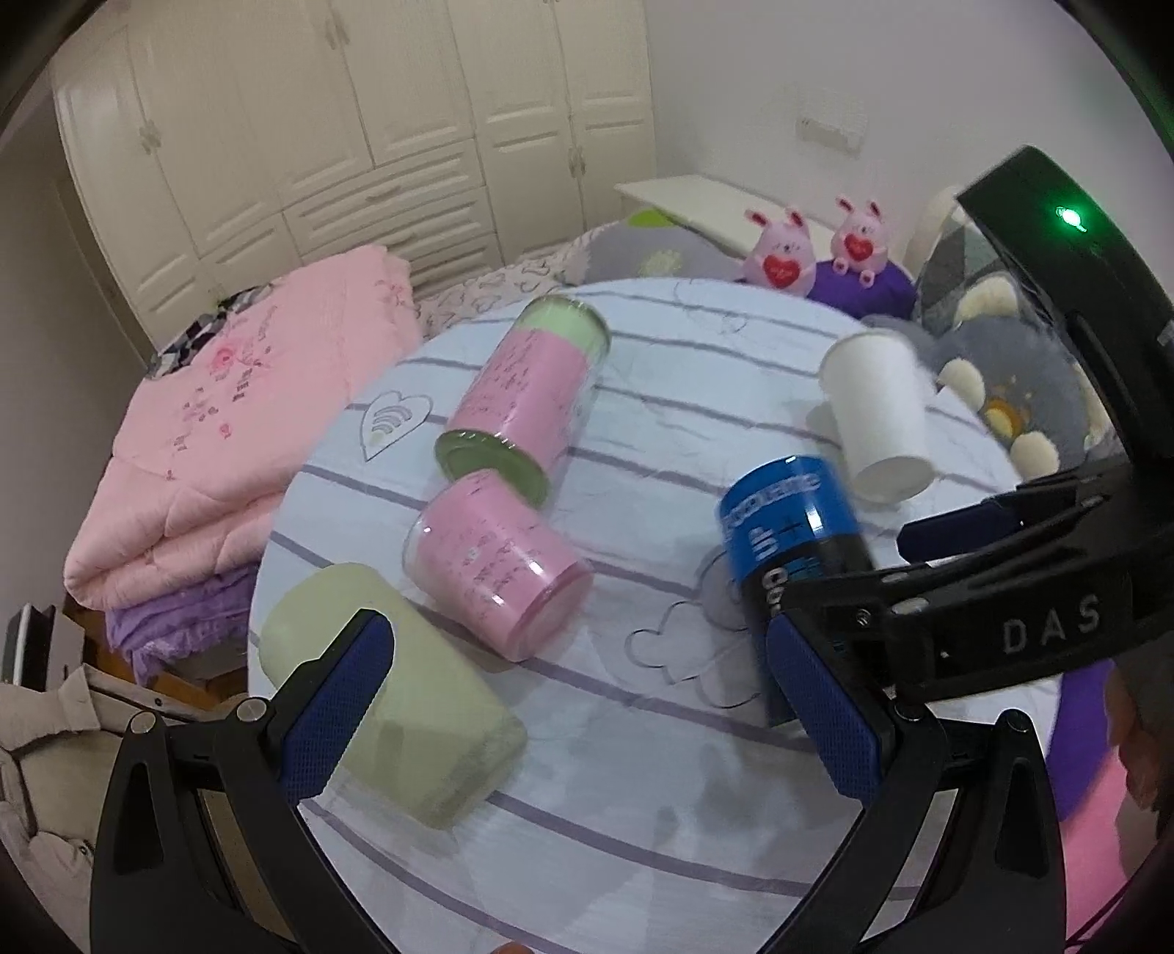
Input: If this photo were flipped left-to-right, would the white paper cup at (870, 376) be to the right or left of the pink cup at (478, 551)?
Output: left
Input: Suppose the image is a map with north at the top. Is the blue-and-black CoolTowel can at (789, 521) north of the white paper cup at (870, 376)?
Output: no
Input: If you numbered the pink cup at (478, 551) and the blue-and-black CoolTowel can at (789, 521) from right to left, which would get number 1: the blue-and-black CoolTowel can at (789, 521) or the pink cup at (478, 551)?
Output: the blue-and-black CoolTowel can
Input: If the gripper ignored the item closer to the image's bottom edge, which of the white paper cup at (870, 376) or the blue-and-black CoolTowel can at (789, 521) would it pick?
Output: the white paper cup
